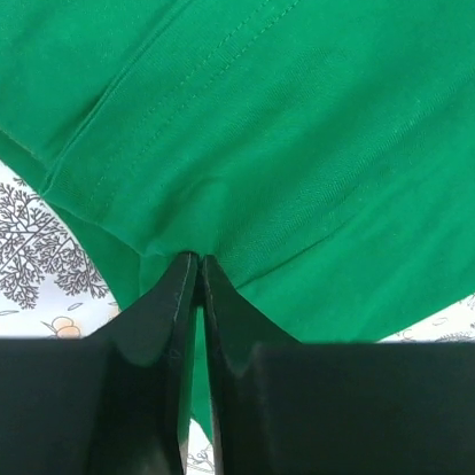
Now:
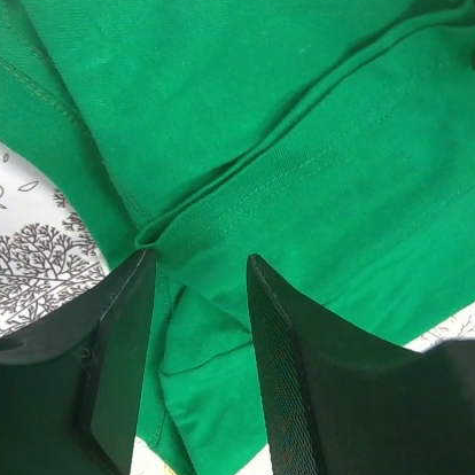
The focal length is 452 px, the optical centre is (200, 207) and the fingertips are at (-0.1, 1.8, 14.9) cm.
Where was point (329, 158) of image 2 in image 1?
[217, 70]
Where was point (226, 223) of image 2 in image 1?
[128, 158]
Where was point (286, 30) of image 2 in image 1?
out of view
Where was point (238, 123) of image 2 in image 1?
[103, 54]
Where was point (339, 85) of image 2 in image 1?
out of view
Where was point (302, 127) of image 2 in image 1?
[162, 42]
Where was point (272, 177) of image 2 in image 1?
[154, 102]
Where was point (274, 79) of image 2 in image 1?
[136, 0]
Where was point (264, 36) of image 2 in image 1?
out of view
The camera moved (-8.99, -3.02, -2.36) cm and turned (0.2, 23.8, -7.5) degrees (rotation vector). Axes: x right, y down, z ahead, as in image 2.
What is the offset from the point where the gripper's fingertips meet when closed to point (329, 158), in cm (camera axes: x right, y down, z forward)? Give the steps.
Same point in image 1: (217, 70)
Lens distortion: small
Without the rotation = (217, 70) rotated by (-0.2, -23.8, 7.5) degrees = (41, 53)
Shift in x = 41 − 329 = -288 px
Pixels from centre = 41 − 200 = -159 px
Depth = (focal length × move right − pixels from centre × move ahead) / shift = (452 × (-8.99) − (-159) × (-2.36)) / (-288) = (-4063.48 − 375.24) / (-288) = -4438.72 / (-288) = 15.4 cm
Right of the camera = (x − centre x) × depth / focal length = (329 − 200) × 15.4 / 452 = 4.4 cm
Down from the camera = (y − centre y) × depth / focal length = (158 − 207) × 15.4 / 452 = -1.7 cm
From the fingertips = (right, down, depth) − fingertips = (4.4, -1.7, 15.4) − (-0.1, 1.8, 14.9) = (4.5, -3.5, 0.5) cm
If I closed now, would that point be between the fingertips? no
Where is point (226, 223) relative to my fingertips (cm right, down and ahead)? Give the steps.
Same point in image 1: (128, 158)
Lens distortion: small
Without the rotation = (128, 158) rotated by (-0.2, -23.8, 7.5) degrees = (-82, 127)
Shift in x = -82 − 226 = -308 px
Pixels from centre = -82 − 200 = -282 px
Depth = (focal length × move right − pixels from centre × move ahead) / shift = (452 × (-8.99) − (-282) × (-2.36)) / (-308) = (-4063.48 − 665.52) / (-308) = -4729 / (-308) = 15.4 cm
Right of the camera = (x − centre x) × depth / focal length = (226 − 200) × 15.4 / 452 = 0.9 cm
Down from the camera = (y − centre y) × depth / focal length = (223 − 207) × 15.4 / 452 = 0.5 cm
From the fingertips = (right, down, depth) − fingertips = (0.9, 0.5, 15.4) − (-0.1, 1.8, 14.9) = (1.0, -1.3, 0.5) cm
If I closed now, would that point be between the fingertips? maybe
